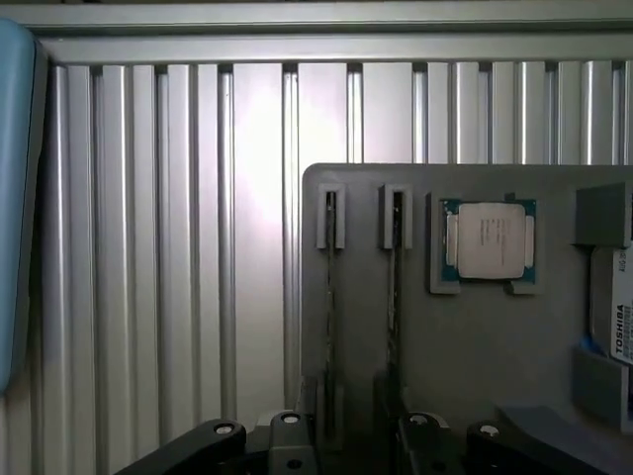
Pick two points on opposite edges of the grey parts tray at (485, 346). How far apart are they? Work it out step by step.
True span: about 15.6 cm
Edge pixels: (466, 425), (467, 165)
Span in the image = sqrt((467 - 466)^2 + (425 - 165)^2) = 260 px
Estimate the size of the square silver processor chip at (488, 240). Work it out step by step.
True span: about 4.8 cm
Edge pixels: (447, 240), (532, 240)
Span in the image = 532 - 447 = 85 px
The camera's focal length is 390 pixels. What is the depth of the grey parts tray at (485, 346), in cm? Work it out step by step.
Depth = focal length * true span / span in the image = 390 * 15.6 / 260 = 23.4 cm
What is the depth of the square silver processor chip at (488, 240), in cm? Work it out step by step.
Depth = focal length * true span / span in the image = 390 * 4.8 / 85 = 22.0 cm
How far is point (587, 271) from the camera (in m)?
0.229
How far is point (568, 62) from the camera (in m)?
0.235
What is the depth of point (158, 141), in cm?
24.1
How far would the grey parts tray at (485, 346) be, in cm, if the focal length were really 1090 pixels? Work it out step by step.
Depth = focal length * true span / span in the image = 1090 * 15.6 / 260 = 65.4 cm
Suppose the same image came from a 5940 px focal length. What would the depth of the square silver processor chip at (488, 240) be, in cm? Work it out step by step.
Depth = focal length * true span / span in the image = 5940 * 4.8 / 85 = 335.4 cm
